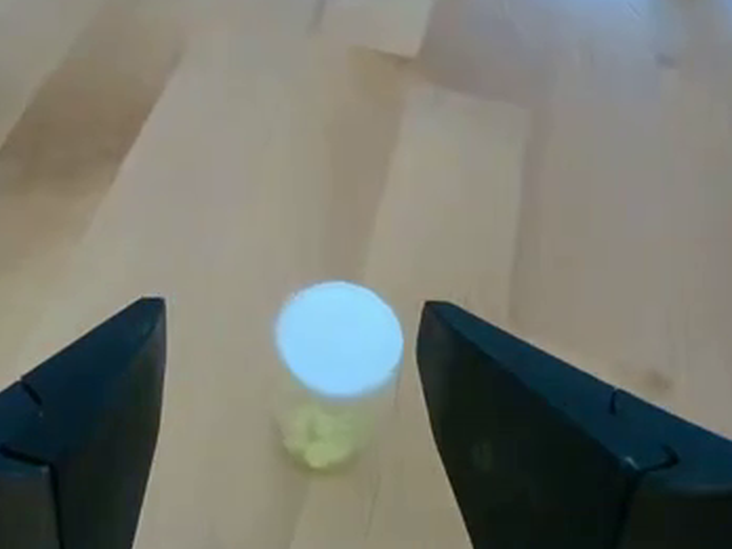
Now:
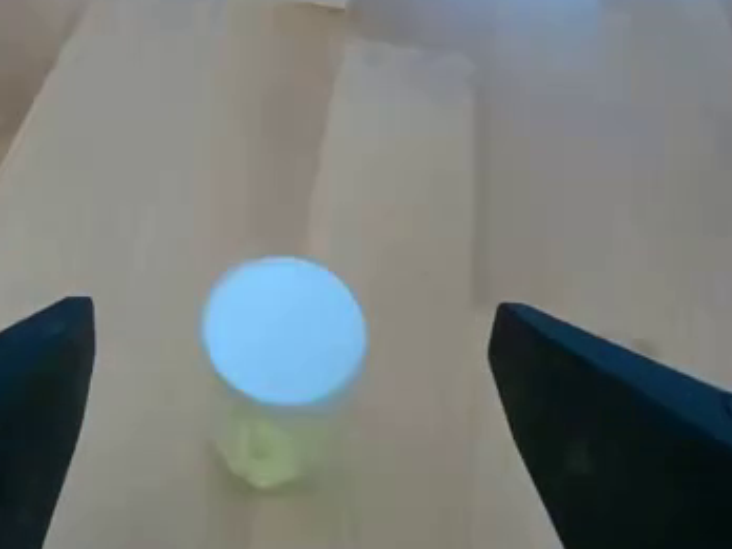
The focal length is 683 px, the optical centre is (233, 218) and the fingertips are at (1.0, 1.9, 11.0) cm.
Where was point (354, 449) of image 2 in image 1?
[395, 442]
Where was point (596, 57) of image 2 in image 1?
[647, 109]
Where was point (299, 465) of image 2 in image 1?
[346, 449]
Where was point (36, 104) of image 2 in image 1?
[144, 130]
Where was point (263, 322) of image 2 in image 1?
[320, 329]
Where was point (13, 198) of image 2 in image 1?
[122, 210]
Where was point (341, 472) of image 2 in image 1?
[381, 456]
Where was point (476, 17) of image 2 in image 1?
[537, 69]
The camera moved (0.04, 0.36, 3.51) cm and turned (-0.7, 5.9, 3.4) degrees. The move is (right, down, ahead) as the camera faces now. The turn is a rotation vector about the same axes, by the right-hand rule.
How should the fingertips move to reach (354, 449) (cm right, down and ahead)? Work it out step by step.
Same point in image 1: (395, 442)
Lens distortion: small
With the camera's turn undone = (395, 442) rotated by (0.7, -5.9, -3.4) degrees = (334, 421)
Disparity in y = 421 - 449 = -28 px
Pixels from centre = 421 - 218 = 203 px
Depth = (focal length × move down - pixels from centre × move ahead) / disparity = (683 × 0.36 - 203 × 3.51) / (-28) = (245.88 - 712.53) / (-28) = -466.65 / (-28) = 16.7 cm
Right of the camera = (x - centre x) × depth / focal length = (354 - 233) × 16.7 / 683 = 3.0 cm
Down from the camera = (y - centre y) × depth / focal length = (449 - 218) × 16.7 / 683 = 5.6 cm
Offset = (right, down, depth) - fingertips = (3.0, 5.6, 16.7) - (1.0, 1.9, 11.0) = (2.0, 3.7, 5.7) cm
Would closing now pinch that exact spot? no
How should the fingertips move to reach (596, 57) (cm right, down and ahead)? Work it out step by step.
Same point in image 1: (647, 109)
Lens distortion: small
With the camera's turn undone = (647, 109) rotated by (0.7, -5.9, -3.4) degrees = (550, 85)
Disparity in x = 550 - 596 = -46 px
Pixels from centre = 550 - 233 = 317 px
Depth = (focal length × move right - pixels from centre × move ahead) / disparity = (683 × 0.04 - 317 × 3.51) / (-46) = (27.32 - 1112.67) / (-46) = -1085.35 / (-46) = 23.6 cm
Right of the camera = (x - centre x) × depth / focal length = (596 - 233) × 23.6 / 683 = 12.5 cm
Down from the camera = (y - centre y) × depth / focal length = (57 - 218) × 23.6 / 683 = -5.6 cm
Offset = (right, down, depth) - fingertips = (12.5, -5.6, 23.6) - (1.0, 1.9, 11.0) = (11.5, -7.5, 12.6) cm
Would closing now pinch that exact spot? no
